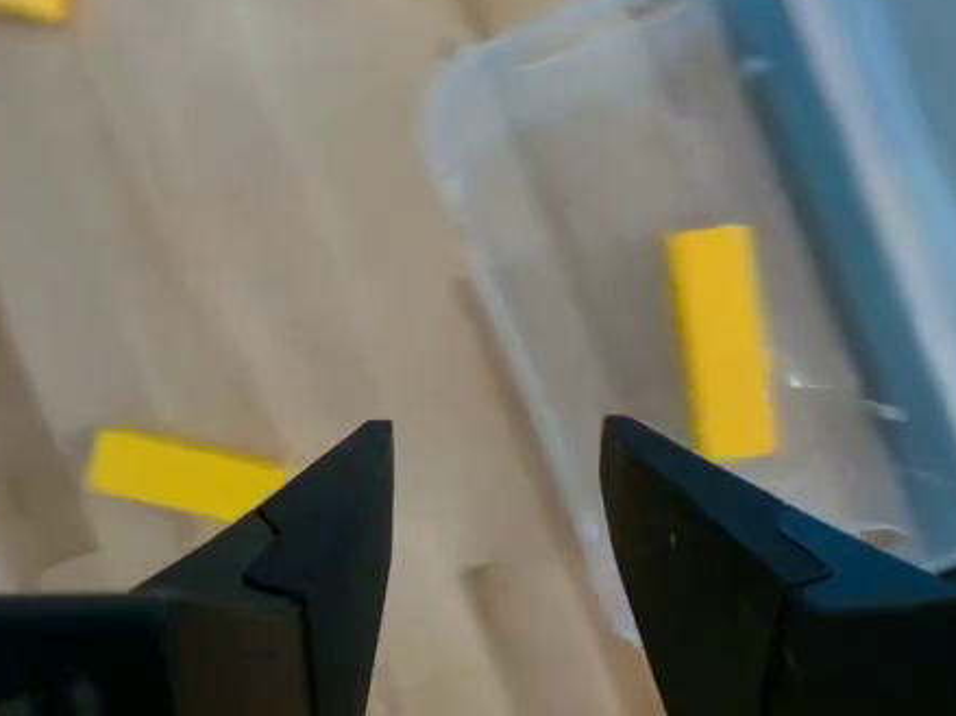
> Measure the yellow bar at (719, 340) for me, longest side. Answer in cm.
9.0
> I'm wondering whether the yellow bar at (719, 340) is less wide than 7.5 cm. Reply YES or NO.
YES
